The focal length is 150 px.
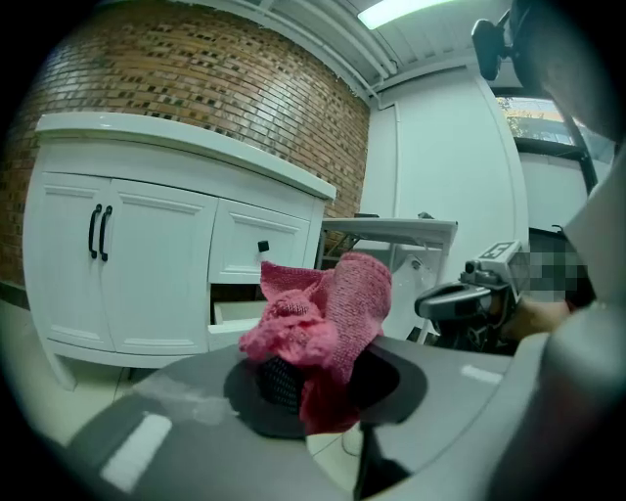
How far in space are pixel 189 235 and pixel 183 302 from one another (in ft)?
0.576

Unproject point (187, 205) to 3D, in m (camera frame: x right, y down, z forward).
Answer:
(-0.310, -0.115, 0.279)

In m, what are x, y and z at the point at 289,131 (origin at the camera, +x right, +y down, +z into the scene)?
(-0.193, -0.861, 0.859)

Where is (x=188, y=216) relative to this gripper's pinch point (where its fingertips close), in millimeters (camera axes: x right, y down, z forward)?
(-317, -143, 176)

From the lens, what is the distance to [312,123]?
95.9 centimetres

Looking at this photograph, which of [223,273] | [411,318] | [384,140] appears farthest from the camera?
[384,140]

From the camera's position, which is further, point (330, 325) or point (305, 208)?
point (305, 208)

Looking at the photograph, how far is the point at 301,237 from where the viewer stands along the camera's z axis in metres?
0.498

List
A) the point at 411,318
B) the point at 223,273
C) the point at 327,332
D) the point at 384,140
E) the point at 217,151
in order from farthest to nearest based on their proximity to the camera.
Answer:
the point at 384,140 > the point at 411,318 > the point at 223,273 > the point at 217,151 > the point at 327,332

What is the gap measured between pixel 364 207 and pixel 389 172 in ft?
1.408

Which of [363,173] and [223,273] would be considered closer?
[223,273]

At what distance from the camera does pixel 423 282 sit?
0.595 metres

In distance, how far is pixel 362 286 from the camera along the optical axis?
7.5 cm

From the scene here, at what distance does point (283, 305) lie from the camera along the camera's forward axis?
7.7cm

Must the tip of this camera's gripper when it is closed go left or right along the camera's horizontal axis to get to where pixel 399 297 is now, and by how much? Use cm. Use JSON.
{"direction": "right", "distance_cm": 37.7}

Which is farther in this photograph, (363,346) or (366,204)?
(366,204)

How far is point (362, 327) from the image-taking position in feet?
0.222

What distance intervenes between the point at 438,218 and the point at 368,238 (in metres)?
0.575

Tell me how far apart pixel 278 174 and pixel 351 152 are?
1274mm

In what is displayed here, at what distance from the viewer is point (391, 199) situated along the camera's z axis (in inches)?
47.57

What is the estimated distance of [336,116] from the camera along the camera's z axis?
43.31 inches

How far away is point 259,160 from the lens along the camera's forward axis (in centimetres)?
33.7

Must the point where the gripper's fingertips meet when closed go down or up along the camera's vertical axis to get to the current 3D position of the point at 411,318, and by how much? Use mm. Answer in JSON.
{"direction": "down", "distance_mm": 251}

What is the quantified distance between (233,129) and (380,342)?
43.30 inches

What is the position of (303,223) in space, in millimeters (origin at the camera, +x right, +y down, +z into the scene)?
(-43, -102, 494)

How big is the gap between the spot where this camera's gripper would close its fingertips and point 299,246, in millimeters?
402

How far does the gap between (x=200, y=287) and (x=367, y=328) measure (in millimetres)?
417
